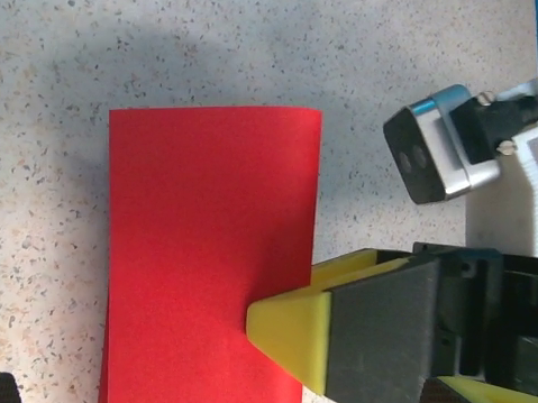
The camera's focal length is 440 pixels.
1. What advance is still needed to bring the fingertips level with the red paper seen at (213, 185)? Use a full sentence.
Looking down the gripper's axis, the fingertips are behind the red paper seen at (213, 185) by 0.085 meters.
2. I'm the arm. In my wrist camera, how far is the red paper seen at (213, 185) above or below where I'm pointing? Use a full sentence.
Measured in the wrist cam image, the red paper seen at (213, 185)'s vertical distance from the end effector's aim line is 0.016 meters up.
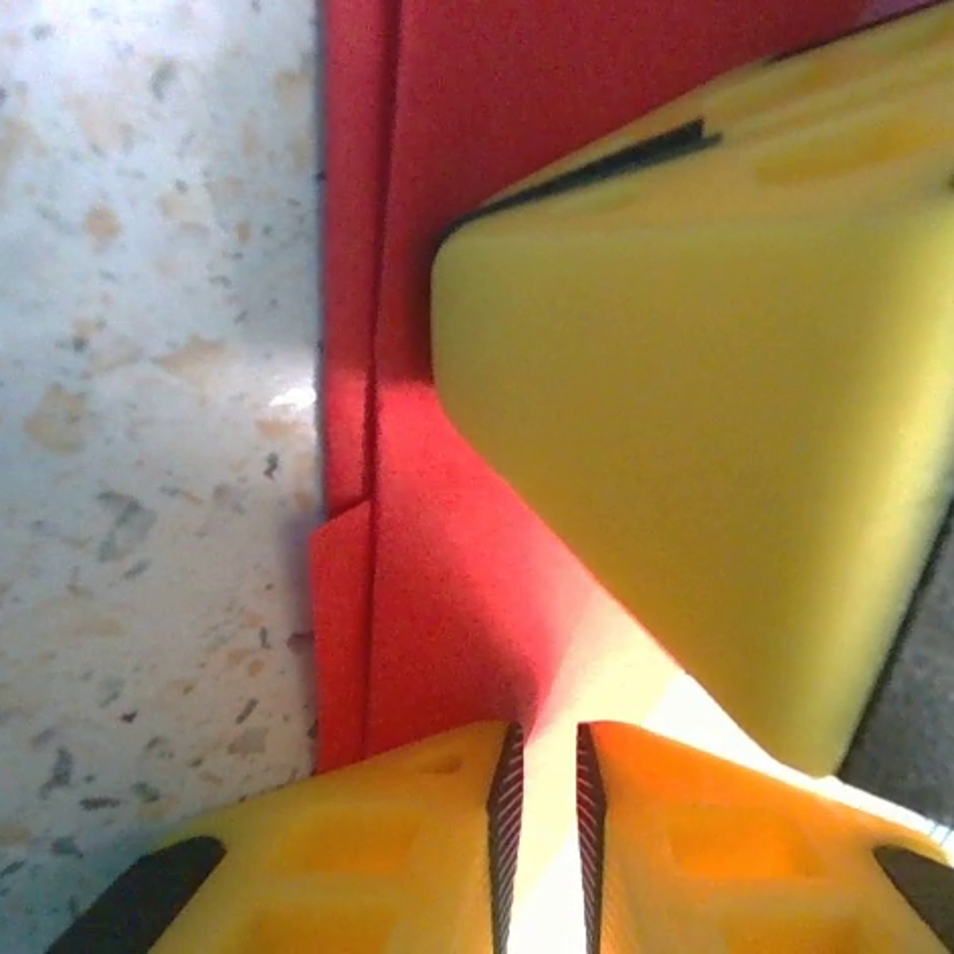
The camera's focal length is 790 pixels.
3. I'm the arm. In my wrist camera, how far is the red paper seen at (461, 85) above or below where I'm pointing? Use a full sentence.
Measured in the wrist cam image, the red paper seen at (461, 85)'s vertical distance from the end effector's aim line is 0.072 meters up.
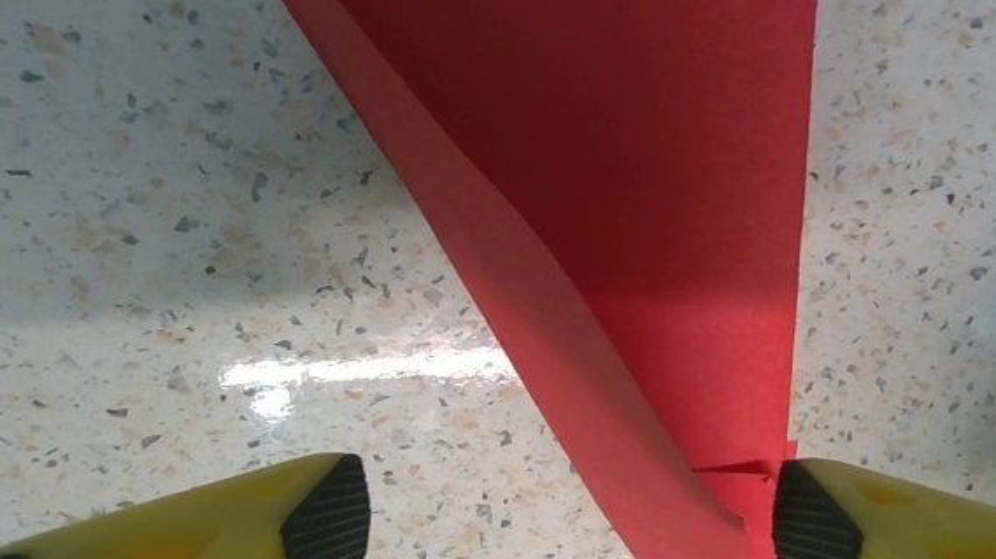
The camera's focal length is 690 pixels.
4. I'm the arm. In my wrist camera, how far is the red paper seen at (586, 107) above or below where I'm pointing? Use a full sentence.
Measured in the wrist cam image, the red paper seen at (586, 107)'s vertical distance from the end effector's aim line is 0.039 meters up.
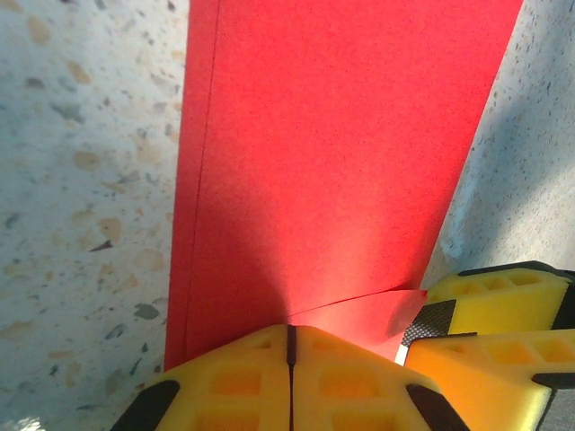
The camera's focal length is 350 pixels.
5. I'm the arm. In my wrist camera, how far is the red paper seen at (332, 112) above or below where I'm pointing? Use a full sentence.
Measured in the wrist cam image, the red paper seen at (332, 112)'s vertical distance from the end effector's aim line is 0.058 meters up.
